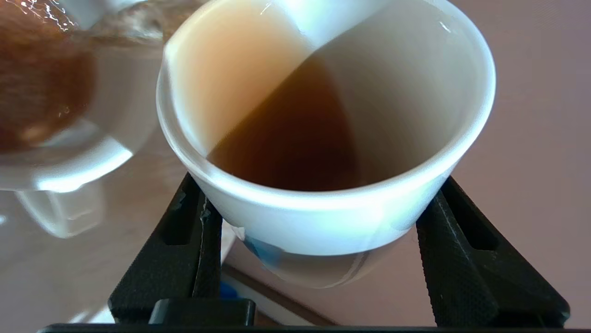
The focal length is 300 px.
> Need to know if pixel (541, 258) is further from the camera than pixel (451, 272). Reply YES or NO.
YES
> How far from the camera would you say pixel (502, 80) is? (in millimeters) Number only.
243
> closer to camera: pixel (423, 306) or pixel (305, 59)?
pixel (305, 59)
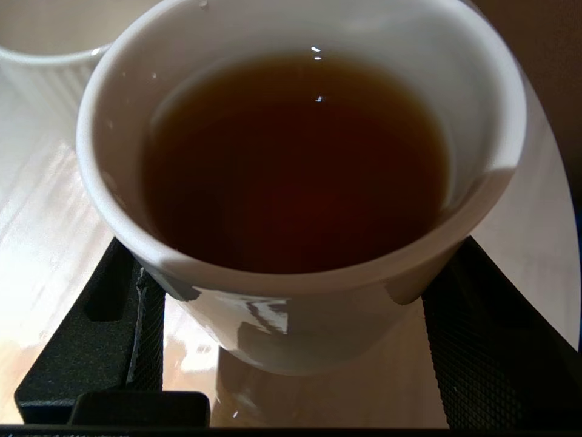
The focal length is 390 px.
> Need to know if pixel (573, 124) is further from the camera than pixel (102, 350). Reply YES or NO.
YES
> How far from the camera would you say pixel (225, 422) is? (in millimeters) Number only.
166
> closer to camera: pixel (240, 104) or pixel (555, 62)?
pixel (240, 104)
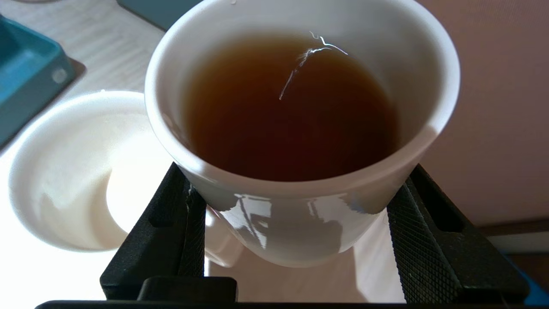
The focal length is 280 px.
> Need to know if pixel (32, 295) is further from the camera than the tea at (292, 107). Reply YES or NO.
YES
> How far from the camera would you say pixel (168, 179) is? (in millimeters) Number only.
87
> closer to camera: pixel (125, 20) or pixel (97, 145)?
pixel (97, 145)
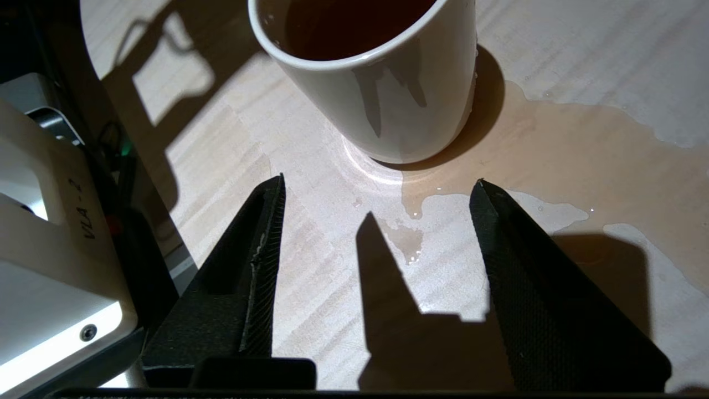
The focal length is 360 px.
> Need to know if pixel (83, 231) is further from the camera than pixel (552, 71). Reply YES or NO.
YES
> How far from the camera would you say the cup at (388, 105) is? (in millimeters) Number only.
119
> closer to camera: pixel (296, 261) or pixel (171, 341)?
pixel (171, 341)
